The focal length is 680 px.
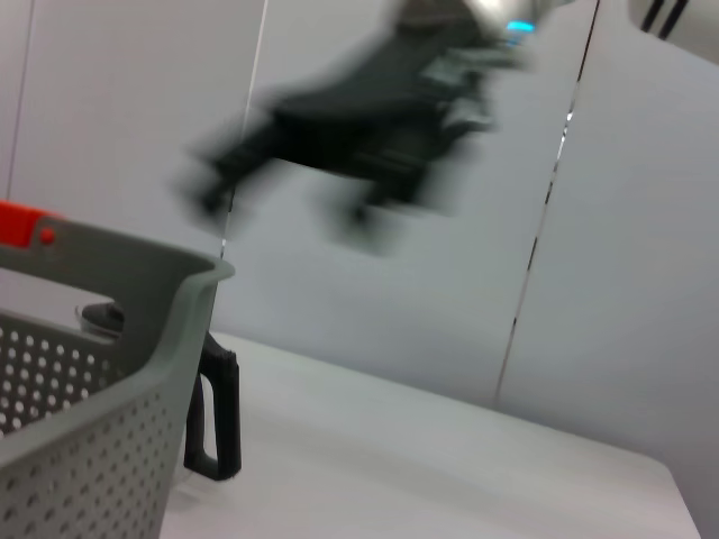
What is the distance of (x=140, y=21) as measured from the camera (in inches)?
25.71

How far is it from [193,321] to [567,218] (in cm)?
63.2

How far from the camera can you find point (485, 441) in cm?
74.8

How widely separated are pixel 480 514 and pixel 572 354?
345 millimetres

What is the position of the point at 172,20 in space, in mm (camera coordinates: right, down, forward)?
(-183, -258, 704)

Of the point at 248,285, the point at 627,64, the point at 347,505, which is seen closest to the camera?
the point at 347,505

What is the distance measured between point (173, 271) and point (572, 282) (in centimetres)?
59.7

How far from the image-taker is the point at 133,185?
2.289ft

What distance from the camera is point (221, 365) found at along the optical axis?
47.4cm

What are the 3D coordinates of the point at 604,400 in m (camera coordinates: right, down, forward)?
(0.312, 0.157, 0.854)

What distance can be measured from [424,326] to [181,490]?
454mm

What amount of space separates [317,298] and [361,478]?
0.367 meters

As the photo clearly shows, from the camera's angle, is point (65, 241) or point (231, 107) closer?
point (65, 241)

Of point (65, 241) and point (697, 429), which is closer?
point (65, 241)

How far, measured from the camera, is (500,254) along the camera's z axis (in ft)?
2.813

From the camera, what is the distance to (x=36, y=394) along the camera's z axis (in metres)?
0.406

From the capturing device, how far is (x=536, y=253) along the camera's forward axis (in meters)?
0.848

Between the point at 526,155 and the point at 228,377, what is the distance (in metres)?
0.513

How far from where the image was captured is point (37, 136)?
1.811 ft

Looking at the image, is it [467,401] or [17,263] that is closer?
[17,263]

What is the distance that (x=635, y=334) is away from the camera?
2.739ft

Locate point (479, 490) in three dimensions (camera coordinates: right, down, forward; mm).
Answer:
(114, 195, 620)

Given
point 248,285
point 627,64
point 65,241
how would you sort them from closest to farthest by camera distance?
point 65,241, point 627,64, point 248,285
